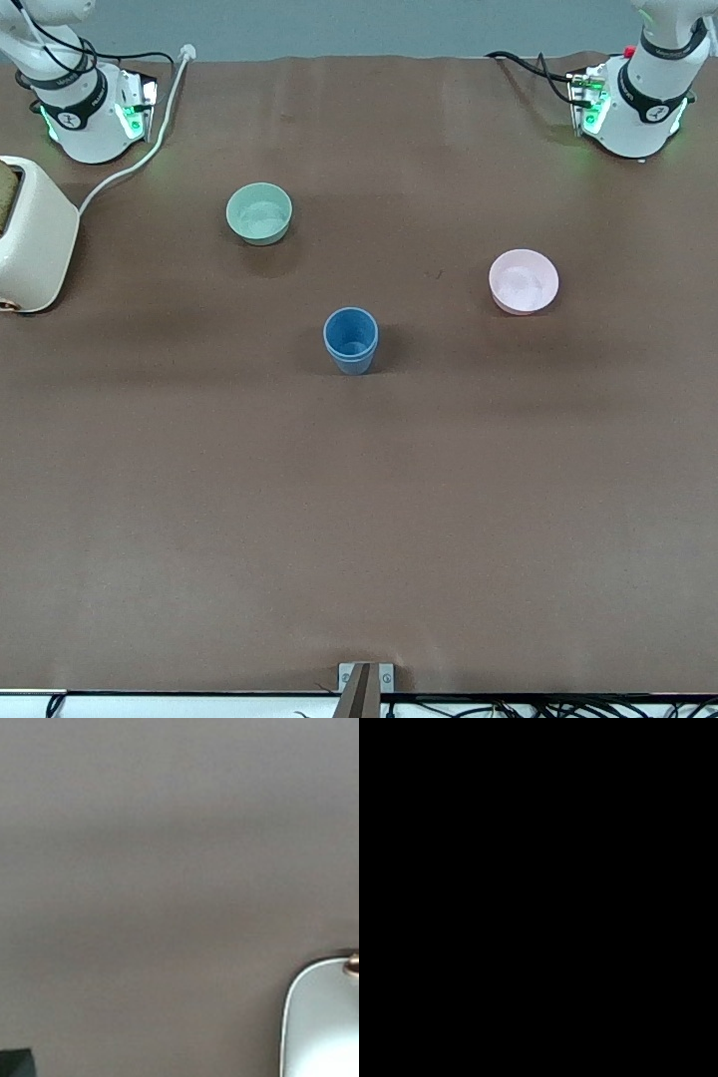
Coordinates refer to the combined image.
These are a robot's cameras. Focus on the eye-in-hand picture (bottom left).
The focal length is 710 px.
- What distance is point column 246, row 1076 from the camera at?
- about 70.0 centimeters
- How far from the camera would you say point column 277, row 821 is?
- about 62.6 centimeters
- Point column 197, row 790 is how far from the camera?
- about 63.2 centimeters
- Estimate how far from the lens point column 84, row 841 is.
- about 66.5 centimeters
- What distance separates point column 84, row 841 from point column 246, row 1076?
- about 26.9 centimeters
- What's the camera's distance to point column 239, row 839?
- about 63.7 centimeters
